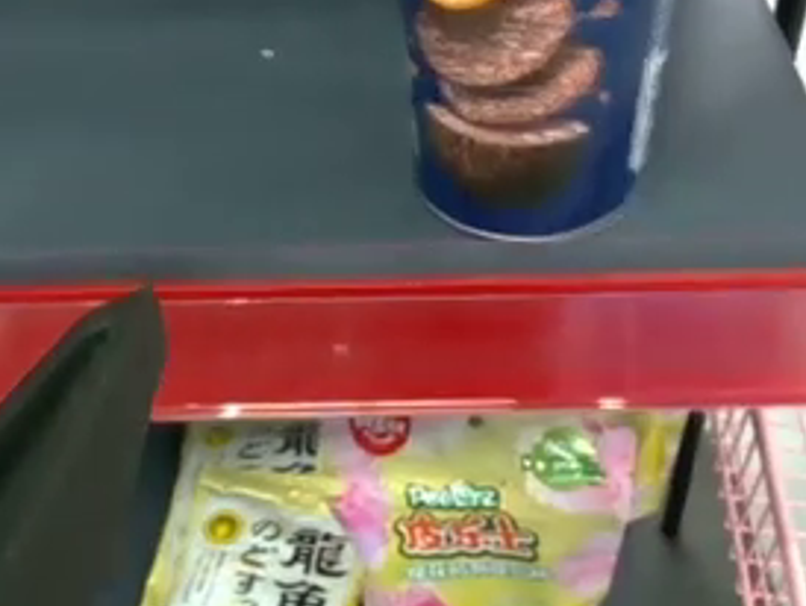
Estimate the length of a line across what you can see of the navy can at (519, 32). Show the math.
Actual size ≈ 6.2 cm
Endpoints: (407, 32), (666, 32)
Size in pixels = 666 − 407 = 259 px
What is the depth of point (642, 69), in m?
0.241
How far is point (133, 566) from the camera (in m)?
0.679
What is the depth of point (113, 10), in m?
0.376
